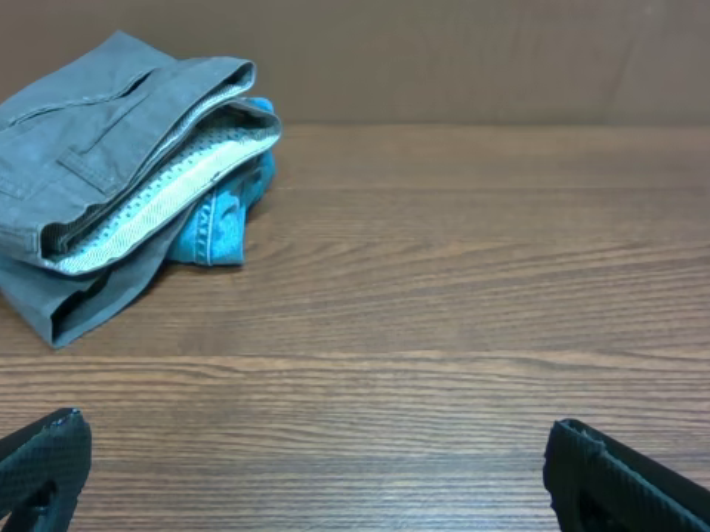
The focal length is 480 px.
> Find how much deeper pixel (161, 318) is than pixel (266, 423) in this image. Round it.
With pixel (266, 423) set to zero depth, pixel (161, 318) sits at 2 in.
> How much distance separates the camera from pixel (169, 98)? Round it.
By my estimate, pixel (169, 98) is 13 in from the camera.
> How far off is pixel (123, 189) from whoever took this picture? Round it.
The estimated depth of pixel (123, 189) from the camera is 13 in.
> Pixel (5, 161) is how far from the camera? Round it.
The estimated depth of pixel (5, 161) from the camera is 12 in.
